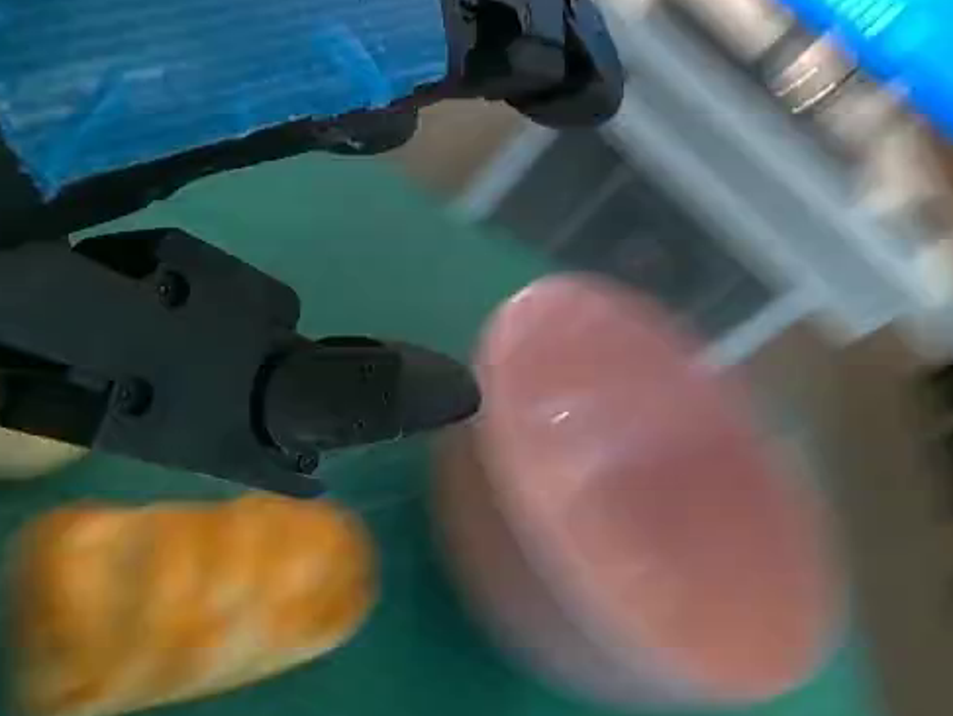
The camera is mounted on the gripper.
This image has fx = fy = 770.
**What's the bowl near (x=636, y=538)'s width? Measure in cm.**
~17.2 centimeters.

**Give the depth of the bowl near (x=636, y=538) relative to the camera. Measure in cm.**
~40.3 centimeters.

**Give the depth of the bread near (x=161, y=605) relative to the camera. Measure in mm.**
~228 millimeters.

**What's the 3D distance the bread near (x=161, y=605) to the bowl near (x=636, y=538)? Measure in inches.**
~10.0 inches.

